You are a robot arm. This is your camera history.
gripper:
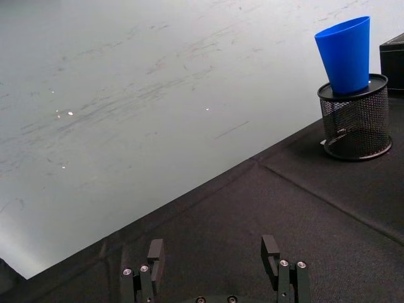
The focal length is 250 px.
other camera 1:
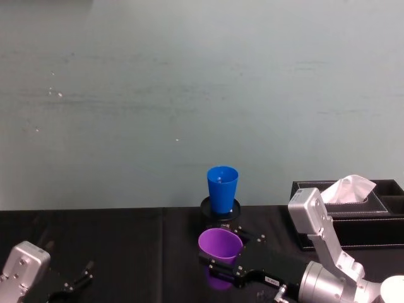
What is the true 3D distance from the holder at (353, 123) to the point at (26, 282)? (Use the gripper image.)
about 543 millimeters
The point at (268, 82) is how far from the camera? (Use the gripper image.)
about 733 millimeters
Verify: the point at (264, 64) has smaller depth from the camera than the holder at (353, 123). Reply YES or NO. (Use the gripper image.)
NO
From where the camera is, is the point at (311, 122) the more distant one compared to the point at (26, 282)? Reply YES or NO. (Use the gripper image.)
YES
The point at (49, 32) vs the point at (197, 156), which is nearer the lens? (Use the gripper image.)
the point at (49, 32)
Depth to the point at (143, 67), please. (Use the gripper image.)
about 618 millimeters
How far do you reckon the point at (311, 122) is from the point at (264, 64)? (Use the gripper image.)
about 267 millimeters
